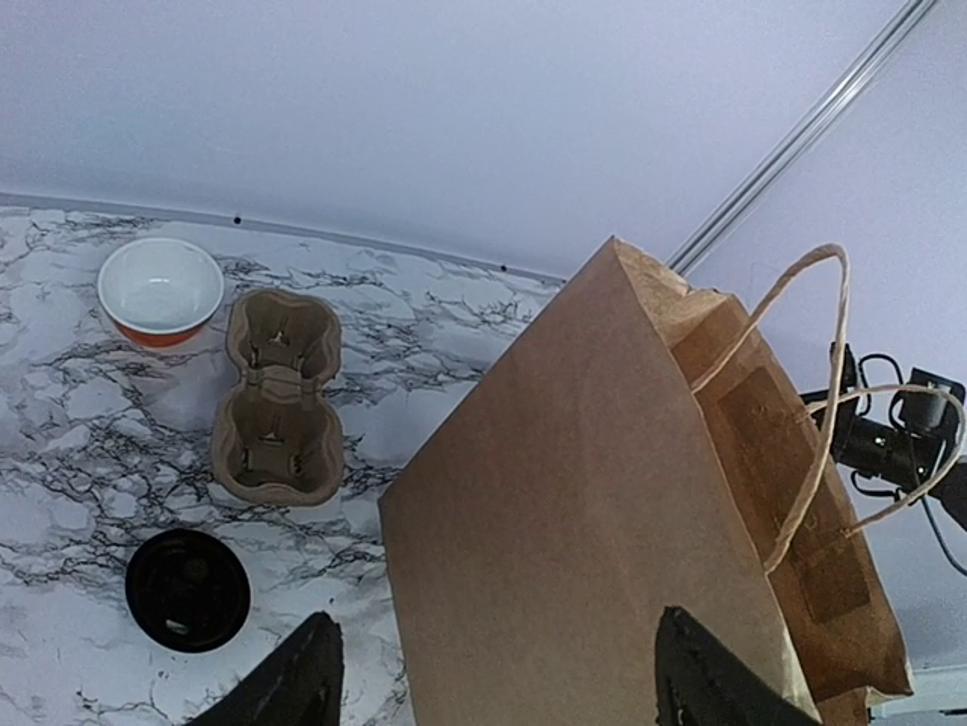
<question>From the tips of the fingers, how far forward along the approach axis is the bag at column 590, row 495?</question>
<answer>4.3in ahead.</answer>
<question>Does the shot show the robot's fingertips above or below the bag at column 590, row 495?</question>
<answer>In the shot, the robot's fingertips are below the bag at column 590, row 495.</answer>
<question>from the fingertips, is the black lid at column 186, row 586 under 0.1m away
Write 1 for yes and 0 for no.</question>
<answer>0</answer>
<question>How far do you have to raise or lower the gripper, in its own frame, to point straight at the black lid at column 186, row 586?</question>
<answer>The gripper should go 6.9in down.</answer>
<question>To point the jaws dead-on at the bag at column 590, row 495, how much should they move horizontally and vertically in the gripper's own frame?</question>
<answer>You'd move 1.6in right and 2.0in down.</answer>
